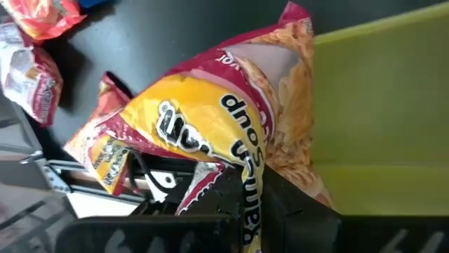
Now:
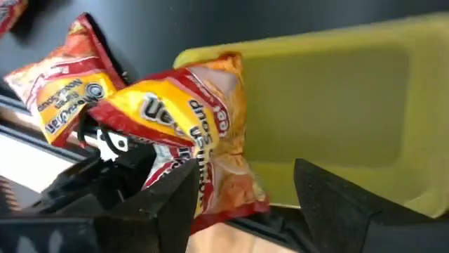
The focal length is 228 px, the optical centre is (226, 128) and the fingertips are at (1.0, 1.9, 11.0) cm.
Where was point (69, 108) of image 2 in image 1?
[116, 160]
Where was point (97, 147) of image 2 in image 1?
[149, 189]
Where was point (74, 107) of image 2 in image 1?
[120, 157]
